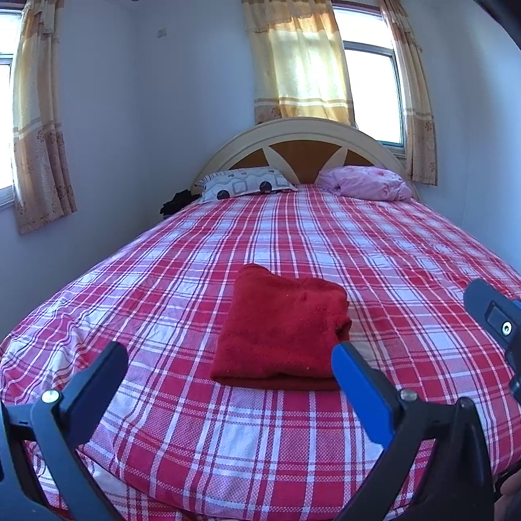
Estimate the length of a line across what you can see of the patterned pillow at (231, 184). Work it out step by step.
Real size: about 52.8 cm
Edges: (202, 188), (285, 177)
Size in the image = sqrt((285 - 202)^2 + (188 - 177)^2) = 84 px
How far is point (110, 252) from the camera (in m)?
1.675
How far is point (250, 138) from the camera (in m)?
1.691
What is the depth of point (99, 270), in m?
0.674
